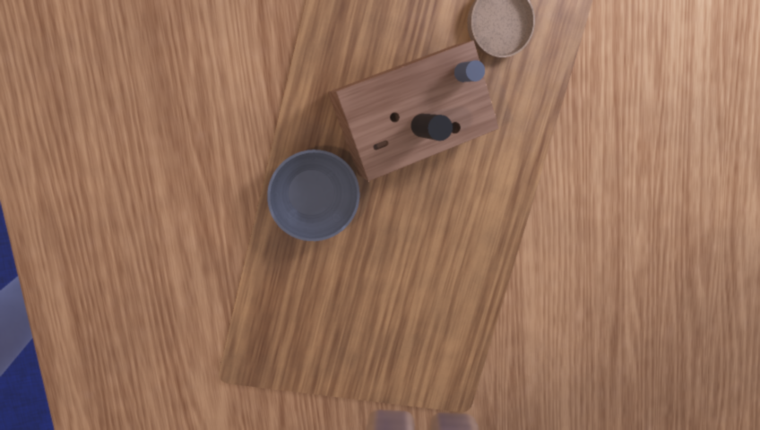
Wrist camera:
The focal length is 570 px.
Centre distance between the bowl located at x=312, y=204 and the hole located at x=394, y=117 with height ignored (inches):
4 inches
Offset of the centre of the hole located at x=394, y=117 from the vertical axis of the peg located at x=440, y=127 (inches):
1 inch
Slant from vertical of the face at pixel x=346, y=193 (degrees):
44 degrees
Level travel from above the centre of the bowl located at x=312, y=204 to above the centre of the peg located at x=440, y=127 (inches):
4 inches
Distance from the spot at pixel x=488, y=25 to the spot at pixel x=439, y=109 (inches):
4 inches
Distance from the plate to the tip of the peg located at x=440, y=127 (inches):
2 inches
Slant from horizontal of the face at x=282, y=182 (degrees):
44 degrees
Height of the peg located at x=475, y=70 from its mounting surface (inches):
1 inch
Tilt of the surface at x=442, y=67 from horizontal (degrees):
0 degrees
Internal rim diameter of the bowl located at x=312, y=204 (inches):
3 inches
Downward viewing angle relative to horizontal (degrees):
72 degrees
